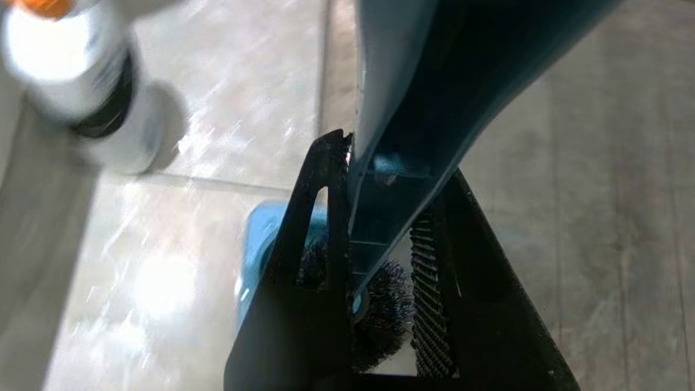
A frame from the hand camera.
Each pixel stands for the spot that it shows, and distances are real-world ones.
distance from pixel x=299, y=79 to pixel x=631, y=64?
about 0.448 metres
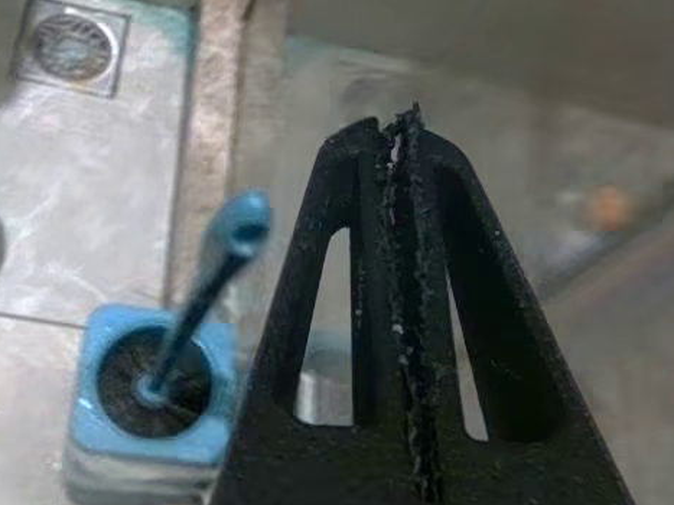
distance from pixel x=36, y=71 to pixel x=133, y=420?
about 0.417 metres
